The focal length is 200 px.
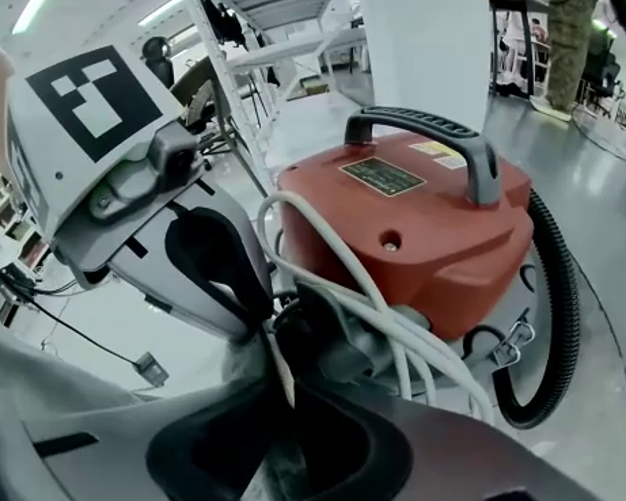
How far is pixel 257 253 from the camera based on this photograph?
0.527 ft

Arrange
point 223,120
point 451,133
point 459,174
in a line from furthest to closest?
point 223,120
point 459,174
point 451,133

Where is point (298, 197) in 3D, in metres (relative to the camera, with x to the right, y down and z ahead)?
(-0.009, -0.034, 0.132)

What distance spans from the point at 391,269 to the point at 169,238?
133mm

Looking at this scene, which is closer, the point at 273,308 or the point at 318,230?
the point at 318,230

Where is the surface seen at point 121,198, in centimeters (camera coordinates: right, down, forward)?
(-10.7, -3.3, 8.8)

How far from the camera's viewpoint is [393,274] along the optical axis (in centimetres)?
10.5

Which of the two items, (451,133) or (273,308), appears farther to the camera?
(273,308)

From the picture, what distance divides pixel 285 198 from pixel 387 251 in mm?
76

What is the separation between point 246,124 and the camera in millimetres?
668

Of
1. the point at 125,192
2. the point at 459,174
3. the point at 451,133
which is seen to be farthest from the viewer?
the point at 459,174

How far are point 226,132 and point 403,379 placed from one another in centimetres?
97.8

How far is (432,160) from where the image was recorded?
0.168 m

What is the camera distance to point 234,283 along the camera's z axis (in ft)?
0.522

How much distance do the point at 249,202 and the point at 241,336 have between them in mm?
1046

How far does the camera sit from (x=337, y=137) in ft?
3.141

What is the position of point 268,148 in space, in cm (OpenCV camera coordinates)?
(-23.1, -55.0, 104.0)

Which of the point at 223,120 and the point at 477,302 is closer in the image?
the point at 477,302

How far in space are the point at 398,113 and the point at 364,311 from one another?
158 millimetres

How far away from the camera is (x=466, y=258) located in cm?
10.5

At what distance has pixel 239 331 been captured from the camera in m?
0.128

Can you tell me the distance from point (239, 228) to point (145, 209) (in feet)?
0.224

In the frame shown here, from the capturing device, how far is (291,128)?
49.20 inches
